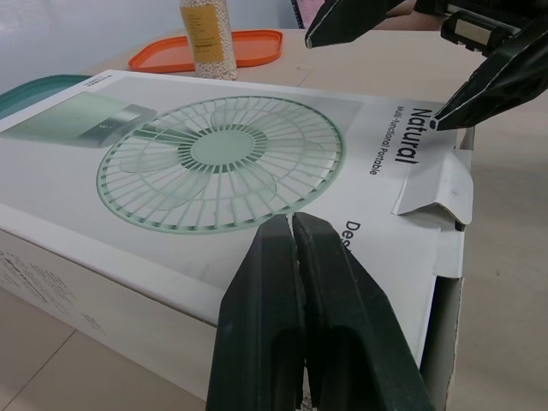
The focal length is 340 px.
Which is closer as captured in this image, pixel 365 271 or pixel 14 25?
pixel 365 271

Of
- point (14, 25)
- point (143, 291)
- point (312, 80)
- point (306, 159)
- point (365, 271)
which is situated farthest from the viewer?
point (14, 25)

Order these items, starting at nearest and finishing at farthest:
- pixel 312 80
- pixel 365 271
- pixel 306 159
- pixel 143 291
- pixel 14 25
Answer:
1. pixel 365 271
2. pixel 143 291
3. pixel 306 159
4. pixel 312 80
5. pixel 14 25

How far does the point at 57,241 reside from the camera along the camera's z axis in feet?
0.40

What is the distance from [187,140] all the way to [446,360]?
143mm

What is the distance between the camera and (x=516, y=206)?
0.767 feet

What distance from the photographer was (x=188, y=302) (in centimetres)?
9.8

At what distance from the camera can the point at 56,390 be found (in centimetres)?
16.6

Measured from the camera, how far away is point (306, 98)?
191mm

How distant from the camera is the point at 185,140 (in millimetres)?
171

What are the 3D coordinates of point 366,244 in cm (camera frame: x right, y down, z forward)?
(3.0, 1.3, 11.2)

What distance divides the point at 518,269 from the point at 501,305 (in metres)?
0.03

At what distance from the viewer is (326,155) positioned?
0.15m

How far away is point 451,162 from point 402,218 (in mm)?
37

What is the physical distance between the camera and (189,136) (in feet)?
0.57

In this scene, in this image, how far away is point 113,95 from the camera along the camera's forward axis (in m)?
0.23

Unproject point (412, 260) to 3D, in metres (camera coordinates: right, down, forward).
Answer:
(0.043, 0.017, 0.105)

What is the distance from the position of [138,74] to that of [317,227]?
0.22 metres

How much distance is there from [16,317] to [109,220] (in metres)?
0.13

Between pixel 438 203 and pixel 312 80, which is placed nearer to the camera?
pixel 438 203

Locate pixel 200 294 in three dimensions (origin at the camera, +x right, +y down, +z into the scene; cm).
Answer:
(-2.2, 2.6, 10.0)

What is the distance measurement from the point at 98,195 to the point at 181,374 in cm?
8.5

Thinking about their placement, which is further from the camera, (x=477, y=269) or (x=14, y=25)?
(x=14, y=25)
